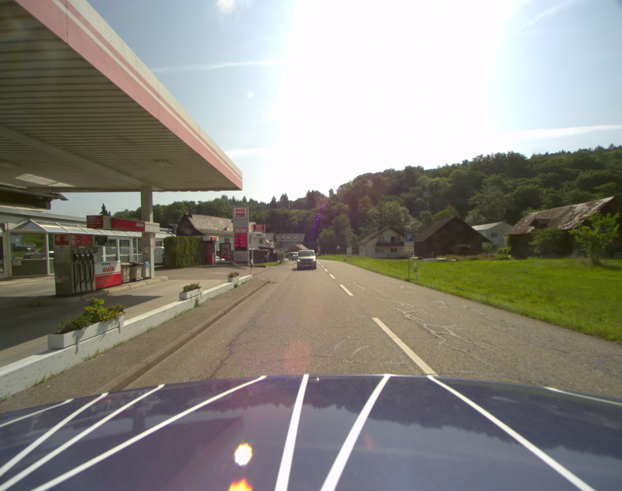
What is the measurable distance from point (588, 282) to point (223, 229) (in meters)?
50.9

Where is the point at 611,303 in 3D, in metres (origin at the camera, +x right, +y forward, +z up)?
(10.29, 8.39, -2.00)

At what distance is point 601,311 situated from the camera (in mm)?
7513

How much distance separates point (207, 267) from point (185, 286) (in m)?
10.9

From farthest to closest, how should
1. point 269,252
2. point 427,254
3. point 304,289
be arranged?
1. point 427,254
2. point 269,252
3. point 304,289

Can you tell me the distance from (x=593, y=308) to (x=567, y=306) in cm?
59

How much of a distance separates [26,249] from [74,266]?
8.66m

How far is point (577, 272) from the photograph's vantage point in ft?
55.5

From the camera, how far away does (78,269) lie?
7473mm

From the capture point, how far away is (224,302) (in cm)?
778

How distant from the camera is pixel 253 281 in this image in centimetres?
1302

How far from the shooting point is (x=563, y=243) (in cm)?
3019

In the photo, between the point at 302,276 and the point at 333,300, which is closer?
the point at 333,300

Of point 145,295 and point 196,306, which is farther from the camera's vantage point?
point 145,295

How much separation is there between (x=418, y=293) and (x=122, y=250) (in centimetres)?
2165

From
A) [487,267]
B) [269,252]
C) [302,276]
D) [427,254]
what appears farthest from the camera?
[427,254]

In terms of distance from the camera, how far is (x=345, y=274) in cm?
2121

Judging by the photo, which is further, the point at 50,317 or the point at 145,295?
the point at 145,295

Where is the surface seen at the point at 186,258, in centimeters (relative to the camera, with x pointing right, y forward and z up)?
(-1018, 1939, -109)

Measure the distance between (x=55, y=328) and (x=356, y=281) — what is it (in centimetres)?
1360

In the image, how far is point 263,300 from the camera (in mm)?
8706

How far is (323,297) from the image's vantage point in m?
10.0

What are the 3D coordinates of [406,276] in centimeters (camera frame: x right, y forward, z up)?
(773, 1960, -255)
